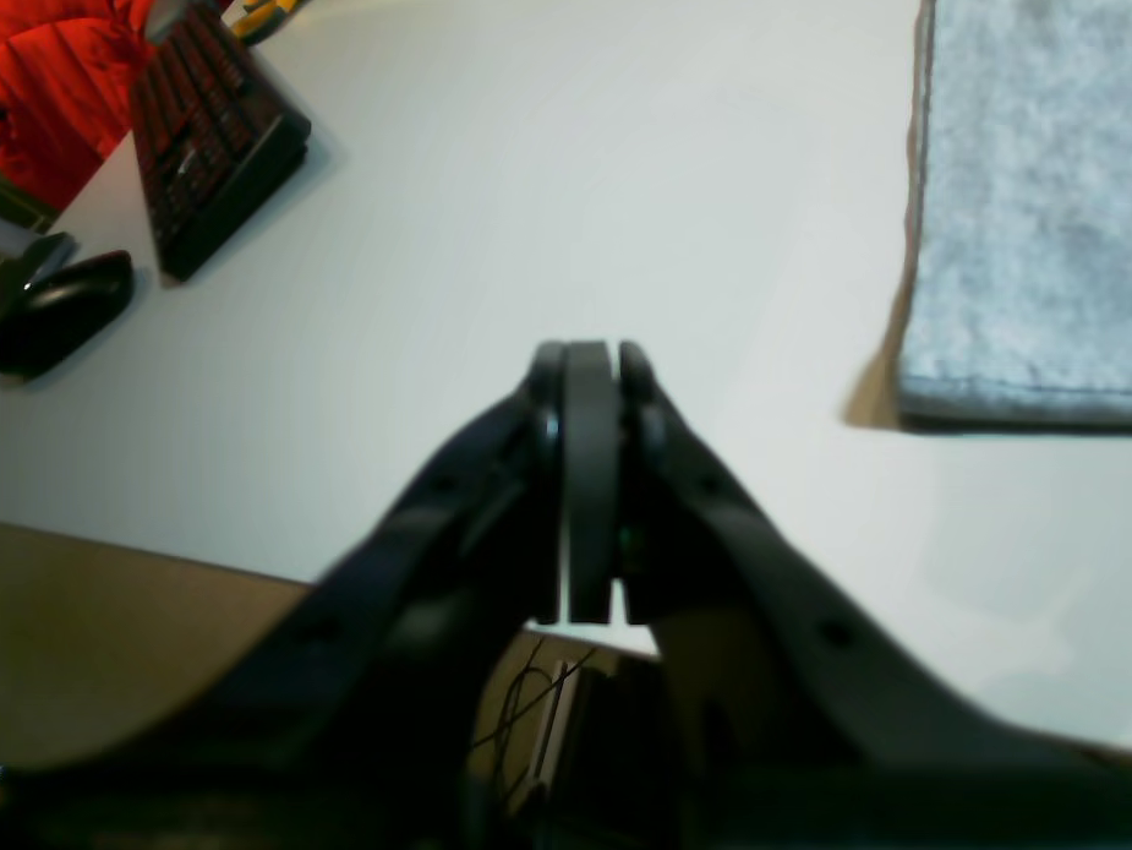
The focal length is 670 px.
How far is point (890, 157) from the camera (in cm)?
20.2
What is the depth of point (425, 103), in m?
0.366
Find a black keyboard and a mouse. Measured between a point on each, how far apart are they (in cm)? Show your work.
Black keyboard: at (211, 141), depth ≈ 41.5 cm
Mouse: at (60, 311), depth ≈ 40.8 cm
Gap in the image plane ≈ 14.0 cm
Depth gap = 41.5 − 40.8 = 0.7 cm
Distance = √(gap in the image plane² + depth gap²) = √(14.0² + 0.7²) = 14.0 cm
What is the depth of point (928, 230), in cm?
17.8
